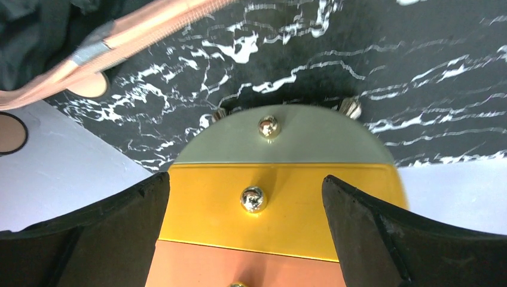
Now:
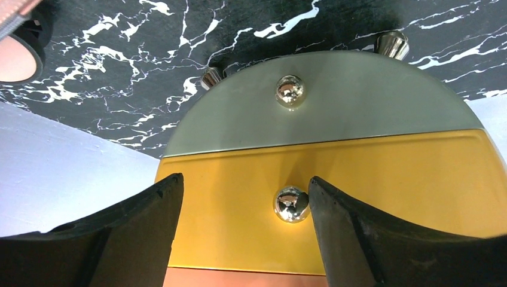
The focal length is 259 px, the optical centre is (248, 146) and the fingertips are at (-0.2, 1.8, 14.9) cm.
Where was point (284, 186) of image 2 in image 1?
[249, 186]
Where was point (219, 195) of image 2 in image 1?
[204, 192]
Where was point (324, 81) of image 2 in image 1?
[295, 123]
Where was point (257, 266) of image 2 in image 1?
[221, 243]
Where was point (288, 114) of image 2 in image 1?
[265, 142]
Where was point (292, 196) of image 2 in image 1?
[253, 192]
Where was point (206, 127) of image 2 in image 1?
[206, 145]
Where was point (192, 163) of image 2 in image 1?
[190, 169]
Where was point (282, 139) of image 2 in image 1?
[257, 158]
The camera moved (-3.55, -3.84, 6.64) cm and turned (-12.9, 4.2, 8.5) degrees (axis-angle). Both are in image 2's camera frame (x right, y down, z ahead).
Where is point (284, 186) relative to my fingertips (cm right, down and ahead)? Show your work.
Same point in image 1: (249, 186)
Lens distortion: small
Without the rotation = (249, 186) rotated by (12.9, -4.2, -8.5) degrees = (232, 128)
Disparity in y = 128 - 186 = -58 px
Pixels from centre = 128 - 146 = -18 px
Depth = (focal length * move down - pixels from centre * move ahead) / disparity = (259 * (-3.84) - (-18) * 6.64) / (-58) = (-994.56 - (-119.52)) / (-58) = -875.04 / (-58) = 15.1 cm
Right of the camera = (x - centre x) * depth / focal length = (284 - 248) * 15.1 / 259 = 2.1 cm
Down from the camera = (y - centre y) * depth / focal length = (186 - 146) * 15.1 / 259 = 2.3 cm
From the fingertips = (right, down, depth) - fingertips = (2.1, 2.3, 15.1) - (-0.2, 1.8, 14.9) = (2.3, 0.5, 0.2) cm
Between the fingers? maybe
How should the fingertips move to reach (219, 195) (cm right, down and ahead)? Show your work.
Same point in image 1: (204, 192)
Lens distortion: small
Without the rotation = (204, 192) rotated by (12.9, -4.2, -8.5) degrees = (188, 141)
Disparity in y = 141 - 195 = -54 px
Pixels from centre = 141 - 146 = -5 px
Depth = (focal length * move down - pixels from centre * move ahead) / disparity = (259 * (-3.84) - (-5) * 6.64) / (-54) = (-994.56 - (-33.2)) / (-54) = -961.36 / (-54) = 17.8 cm
Right of the camera = (x - centre x) * depth / focal length = (219 - 248) * 17.8 / 259 = -2.0 cm
Down from the camera = (y - centre y) * depth / focal length = (195 - 146) * 17.8 / 259 = 3.4 cm
From the fingertips = (right, down, depth) - fingertips = (-2.0, 3.4, 17.8) - (-0.2, 1.8, 14.9) = (-1.8, 1.6, 2.9) cm
Between the fingers? no
